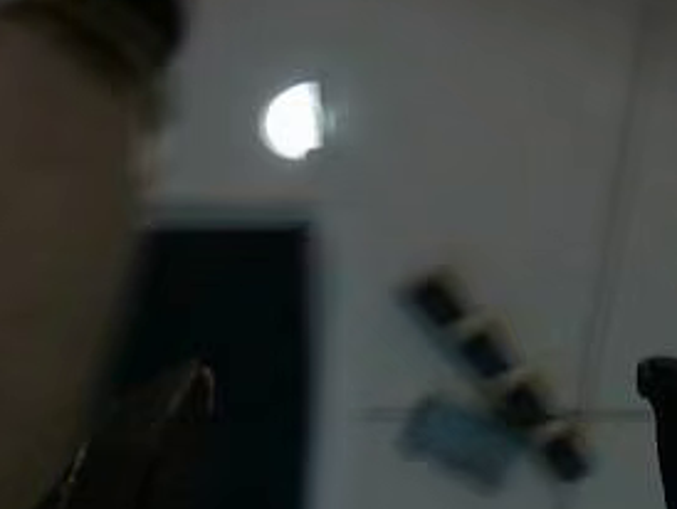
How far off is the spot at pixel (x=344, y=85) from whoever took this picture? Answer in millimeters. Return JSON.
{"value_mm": 630}
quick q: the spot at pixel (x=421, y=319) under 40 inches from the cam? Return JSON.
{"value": true}
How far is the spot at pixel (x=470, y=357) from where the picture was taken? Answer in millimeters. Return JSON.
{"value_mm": 691}
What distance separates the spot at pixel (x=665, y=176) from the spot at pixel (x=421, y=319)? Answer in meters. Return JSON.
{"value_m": 0.19}
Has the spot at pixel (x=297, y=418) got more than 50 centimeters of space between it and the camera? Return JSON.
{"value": true}
